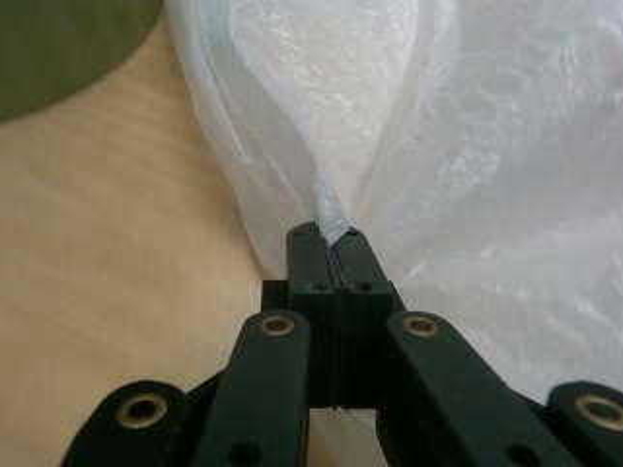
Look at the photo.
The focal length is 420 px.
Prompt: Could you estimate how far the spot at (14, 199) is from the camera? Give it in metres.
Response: 0.132 metres

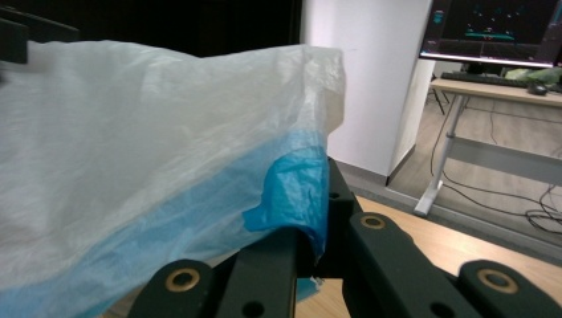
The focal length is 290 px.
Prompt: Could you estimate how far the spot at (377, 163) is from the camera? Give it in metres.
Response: 1.925 metres

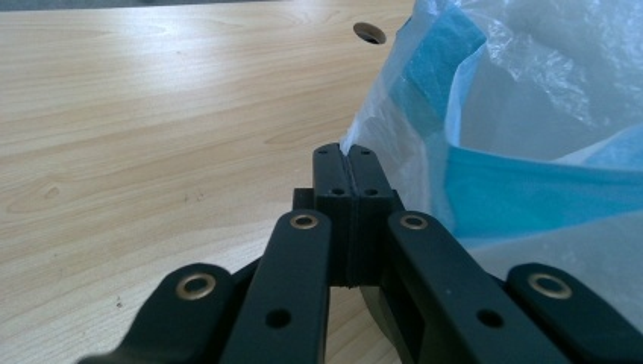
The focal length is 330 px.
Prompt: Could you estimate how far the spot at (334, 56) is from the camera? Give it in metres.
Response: 0.394 metres

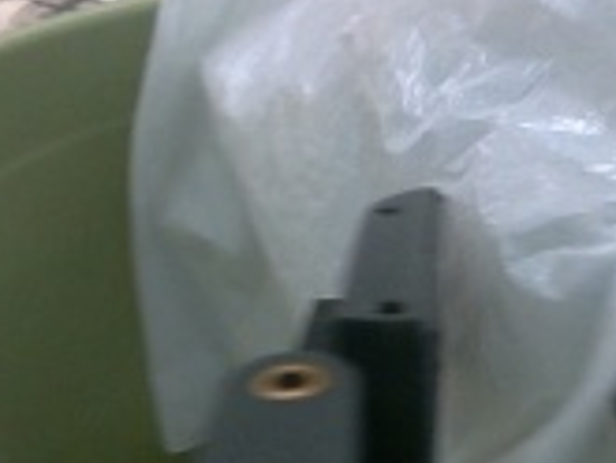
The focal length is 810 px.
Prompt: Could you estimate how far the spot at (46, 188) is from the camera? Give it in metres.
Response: 0.244 metres

